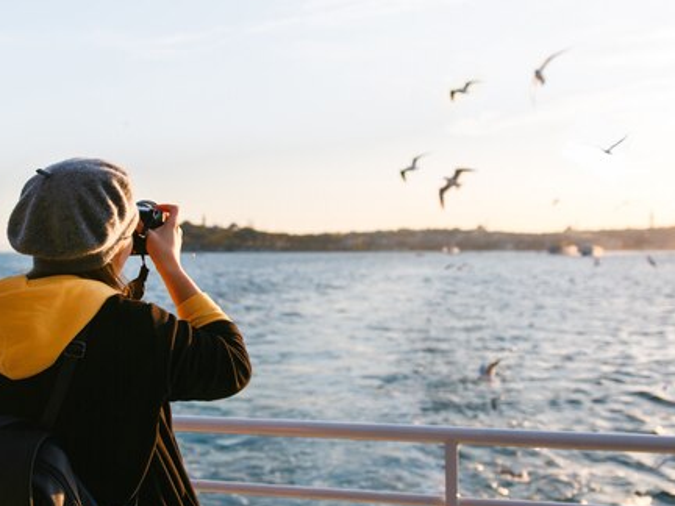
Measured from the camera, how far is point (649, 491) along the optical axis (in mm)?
11285

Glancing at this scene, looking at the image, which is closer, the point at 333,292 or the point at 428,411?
the point at 428,411

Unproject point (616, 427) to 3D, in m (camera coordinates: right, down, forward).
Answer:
(5.06, 3.16, 16.17)

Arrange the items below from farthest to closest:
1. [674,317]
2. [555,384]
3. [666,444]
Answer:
[674,317] > [555,384] > [666,444]

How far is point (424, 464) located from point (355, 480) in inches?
41.4

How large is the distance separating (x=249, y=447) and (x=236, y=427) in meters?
10.2

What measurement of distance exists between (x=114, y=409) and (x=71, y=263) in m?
0.24

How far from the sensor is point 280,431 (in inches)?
104

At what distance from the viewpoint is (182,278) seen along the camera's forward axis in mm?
1499

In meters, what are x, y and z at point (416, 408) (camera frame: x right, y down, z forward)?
(1.42, 2.79, 15.91)

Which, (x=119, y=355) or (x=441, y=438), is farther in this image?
(x=441, y=438)

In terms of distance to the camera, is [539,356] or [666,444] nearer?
[666,444]

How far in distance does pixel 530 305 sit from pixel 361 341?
833 inches

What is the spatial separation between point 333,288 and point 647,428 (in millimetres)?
29667

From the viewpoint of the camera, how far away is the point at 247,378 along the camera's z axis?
4.65ft

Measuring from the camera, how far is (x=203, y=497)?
1004 cm

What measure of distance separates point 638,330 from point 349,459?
2478 cm

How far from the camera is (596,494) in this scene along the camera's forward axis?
11.0 metres

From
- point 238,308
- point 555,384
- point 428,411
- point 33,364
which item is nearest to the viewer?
point 33,364

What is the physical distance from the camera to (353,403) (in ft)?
52.3

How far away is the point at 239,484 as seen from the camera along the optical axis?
108 inches

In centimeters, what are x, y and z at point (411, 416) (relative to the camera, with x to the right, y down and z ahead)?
(128, 282, 1528)

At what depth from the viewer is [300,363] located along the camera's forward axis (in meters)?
20.7
